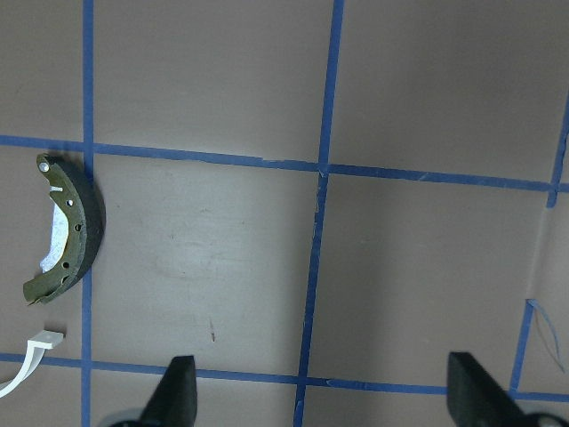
Let me check the distance from the spot at (289, 272) to the brake shoe near (72, 227). Report lengths in cm.
22.4
How far does the camera sit from the brake shoe near (72, 227), in cm?
41.2
Is the spot at (396, 45) more than 17 cm from where the picture was taken?
yes
Please report the distance between the lens and the spot at (365, 279). Report lengths in cm.
44.3
How much extra depth does the spot at (289, 272) have over the spot at (461, 357), in cm?
30.2
